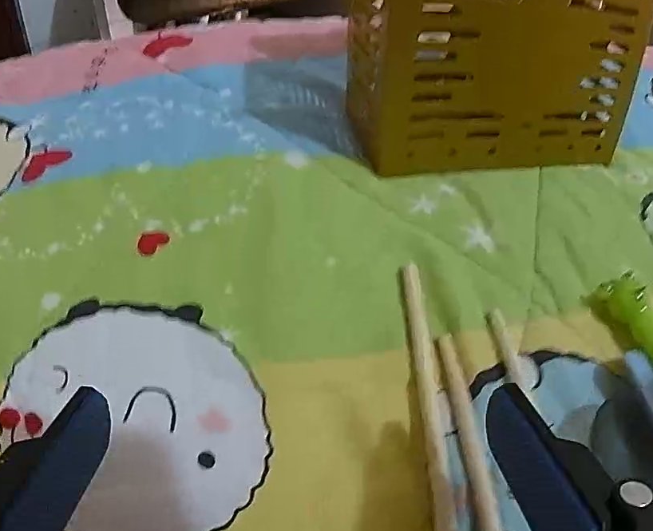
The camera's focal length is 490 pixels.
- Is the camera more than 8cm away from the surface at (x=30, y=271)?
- Yes.
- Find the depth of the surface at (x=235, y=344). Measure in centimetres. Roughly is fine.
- 17cm.
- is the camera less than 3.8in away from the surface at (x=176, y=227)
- No.
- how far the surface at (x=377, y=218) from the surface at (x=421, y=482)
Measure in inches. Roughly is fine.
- 5in.
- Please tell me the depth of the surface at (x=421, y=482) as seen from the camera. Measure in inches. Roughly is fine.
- 5in.
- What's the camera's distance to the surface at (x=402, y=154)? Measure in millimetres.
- 233mm.
